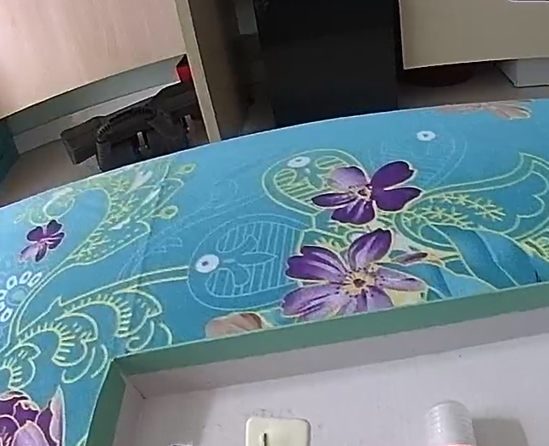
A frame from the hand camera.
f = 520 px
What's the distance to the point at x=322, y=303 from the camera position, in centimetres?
26.9cm from the camera.
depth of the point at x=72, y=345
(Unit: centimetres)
Around 29.4cm.
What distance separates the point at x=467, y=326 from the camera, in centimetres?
Roughly 21.5cm.
